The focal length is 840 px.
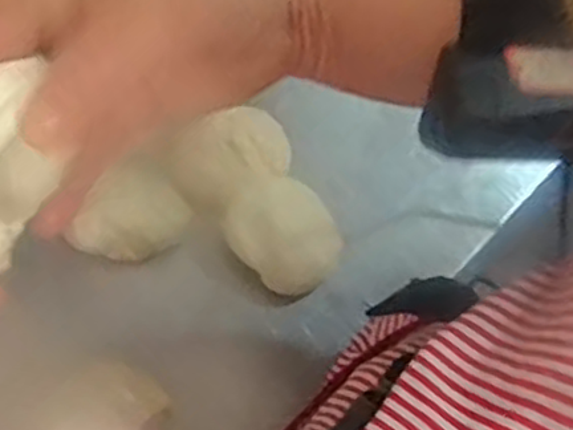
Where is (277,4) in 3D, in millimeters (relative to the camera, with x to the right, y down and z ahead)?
(-3, -66, 275)

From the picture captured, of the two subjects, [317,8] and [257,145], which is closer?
[317,8]

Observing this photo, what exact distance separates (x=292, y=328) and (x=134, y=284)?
11.7cm

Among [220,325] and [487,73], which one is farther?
[220,325]

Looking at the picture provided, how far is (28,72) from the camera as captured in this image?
271mm

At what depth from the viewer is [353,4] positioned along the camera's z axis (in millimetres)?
286

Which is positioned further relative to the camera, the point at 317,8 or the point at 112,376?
the point at 112,376

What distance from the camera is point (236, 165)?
55.2 centimetres

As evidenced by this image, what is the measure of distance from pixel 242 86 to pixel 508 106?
0.089 metres

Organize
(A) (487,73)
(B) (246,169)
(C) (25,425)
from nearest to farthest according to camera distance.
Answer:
(A) (487,73) → (C) (25,425) → (B) (246,169)

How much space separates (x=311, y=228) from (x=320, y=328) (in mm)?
68

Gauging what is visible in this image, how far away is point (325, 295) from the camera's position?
56.3cm

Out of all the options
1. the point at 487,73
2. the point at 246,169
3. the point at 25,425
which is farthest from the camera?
the point at 246,169

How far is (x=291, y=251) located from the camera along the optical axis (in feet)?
1.804

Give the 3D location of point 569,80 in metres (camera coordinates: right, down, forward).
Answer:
(0.085, -0.040, 0.274)

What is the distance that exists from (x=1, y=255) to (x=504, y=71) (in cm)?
17.4

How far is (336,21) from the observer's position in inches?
11.34

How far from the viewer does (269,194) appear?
0.548 meters

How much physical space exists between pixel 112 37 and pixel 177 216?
0.899 feet

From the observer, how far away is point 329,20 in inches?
11.29

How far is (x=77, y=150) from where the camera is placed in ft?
0.988

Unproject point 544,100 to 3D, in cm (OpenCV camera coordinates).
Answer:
(7.7, -3.4, 26.8)
